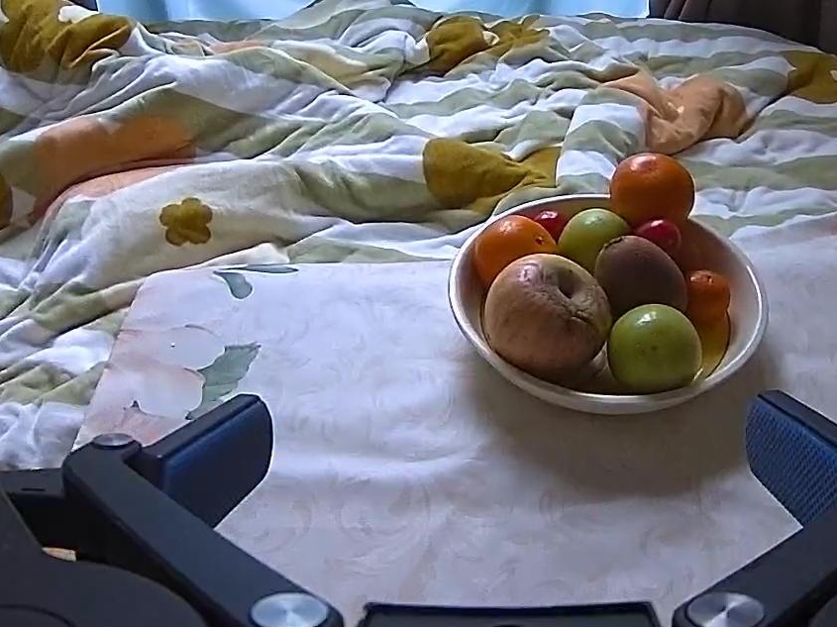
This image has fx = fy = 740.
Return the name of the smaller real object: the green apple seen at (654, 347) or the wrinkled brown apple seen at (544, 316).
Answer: The green apple
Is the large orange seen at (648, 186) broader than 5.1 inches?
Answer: No
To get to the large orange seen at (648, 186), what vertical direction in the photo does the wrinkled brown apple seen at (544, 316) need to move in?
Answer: Up
